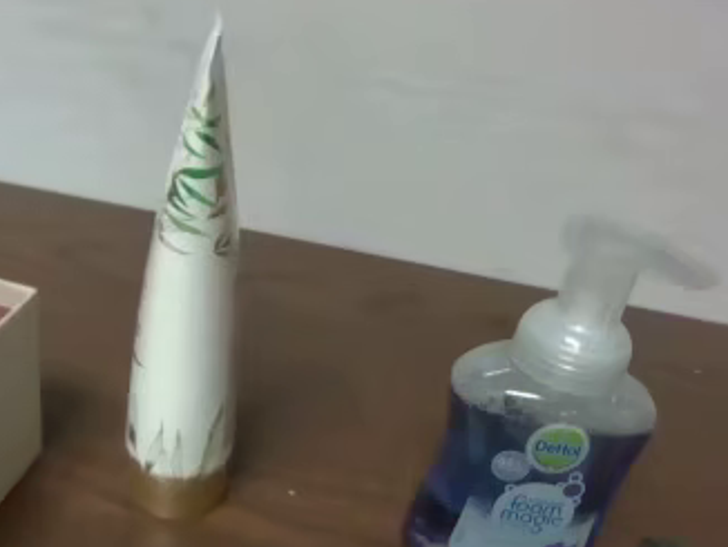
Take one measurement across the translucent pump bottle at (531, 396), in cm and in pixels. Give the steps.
Actual size ≈ 7.6 cm
Edges: (454, 365), (644, 443)
Size in pixels = √((644 - 454)² + (443 - 365)²) = 205 px
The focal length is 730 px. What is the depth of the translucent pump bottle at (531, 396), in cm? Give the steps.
Depth = focal length · actual size / size in pixels = 730 · 7.6 / 205 = 27.1 cm
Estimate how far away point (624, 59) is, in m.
0.496
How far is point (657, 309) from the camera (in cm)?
59.1
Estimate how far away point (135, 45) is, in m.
0.559
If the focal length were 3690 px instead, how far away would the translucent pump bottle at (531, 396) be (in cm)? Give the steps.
Depth = focal length · actual size / size in pixels = 3690 · 7.6 / 205 = 136.8 cm
